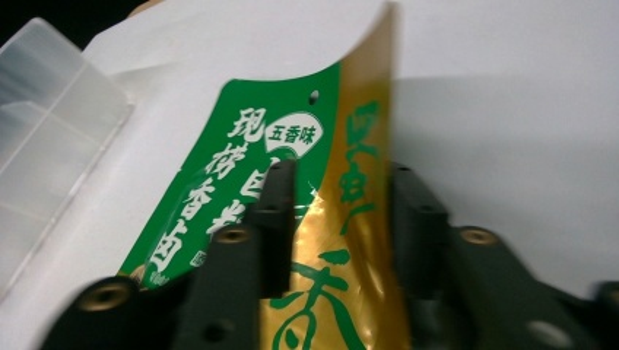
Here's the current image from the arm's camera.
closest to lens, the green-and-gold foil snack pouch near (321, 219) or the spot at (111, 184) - The green-and-gold foil snack pouch near (321, 219).
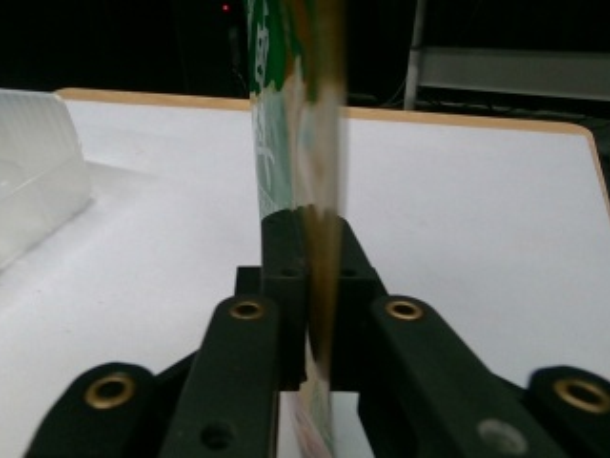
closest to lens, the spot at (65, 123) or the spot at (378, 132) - The spot at (65, 123).
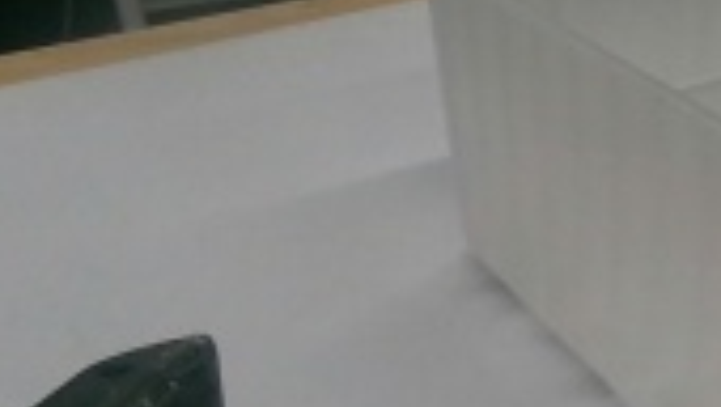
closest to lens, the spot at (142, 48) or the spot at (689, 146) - The spot at (689, 146).
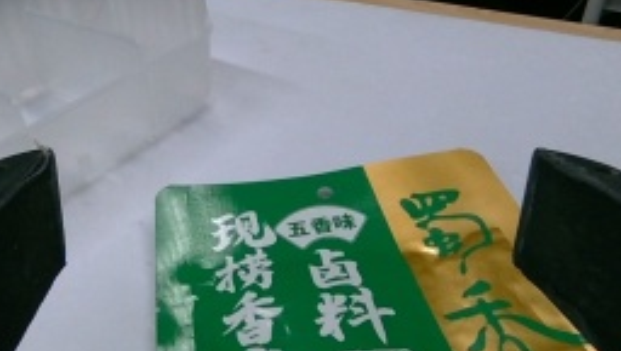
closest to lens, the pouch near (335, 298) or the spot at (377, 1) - The pouch near (335, 298).
